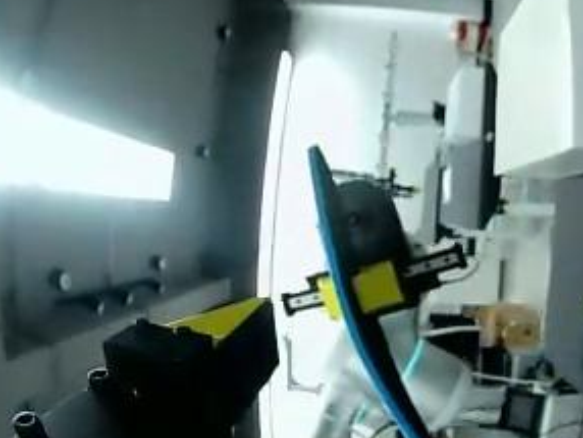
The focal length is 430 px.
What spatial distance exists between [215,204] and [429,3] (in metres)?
3.587

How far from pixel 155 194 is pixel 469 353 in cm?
349.4

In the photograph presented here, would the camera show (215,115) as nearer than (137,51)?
No

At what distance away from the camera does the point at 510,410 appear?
1.806 m

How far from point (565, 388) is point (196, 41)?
15.092 feet

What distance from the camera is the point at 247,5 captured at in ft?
16.713

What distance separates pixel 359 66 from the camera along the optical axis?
189.81 inches

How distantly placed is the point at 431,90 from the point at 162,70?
2982 millimetres

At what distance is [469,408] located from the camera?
2.065 m

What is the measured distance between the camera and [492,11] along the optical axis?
4214 mm

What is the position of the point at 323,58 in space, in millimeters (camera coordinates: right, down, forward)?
(320, -1913, 4939)

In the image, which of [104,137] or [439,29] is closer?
[104,137]

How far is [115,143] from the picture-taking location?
206.9cm

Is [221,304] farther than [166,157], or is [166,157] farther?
[221,304]

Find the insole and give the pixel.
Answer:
(388, 388)

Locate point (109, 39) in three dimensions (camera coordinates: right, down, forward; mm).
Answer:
(-1572, -1314, 3077)

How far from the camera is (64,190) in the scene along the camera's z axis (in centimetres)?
171.6

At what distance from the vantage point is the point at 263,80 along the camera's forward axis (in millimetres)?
5126
